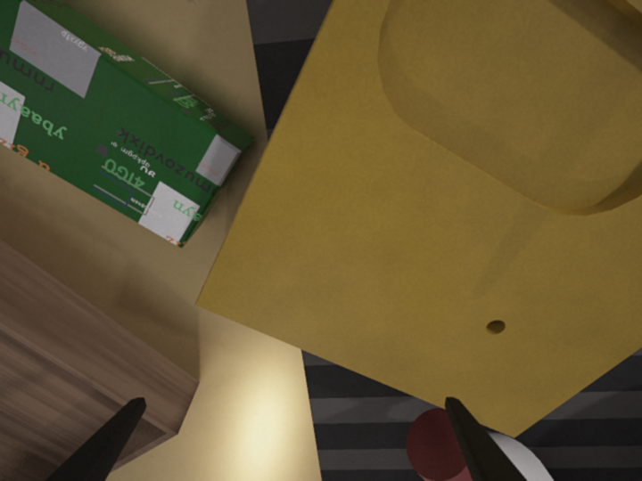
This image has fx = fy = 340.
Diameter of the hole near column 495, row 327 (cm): 0.6
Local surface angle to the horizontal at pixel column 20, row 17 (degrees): 0
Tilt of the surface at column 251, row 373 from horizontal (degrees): 0
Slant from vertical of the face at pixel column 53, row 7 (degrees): 0
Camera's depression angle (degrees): 62
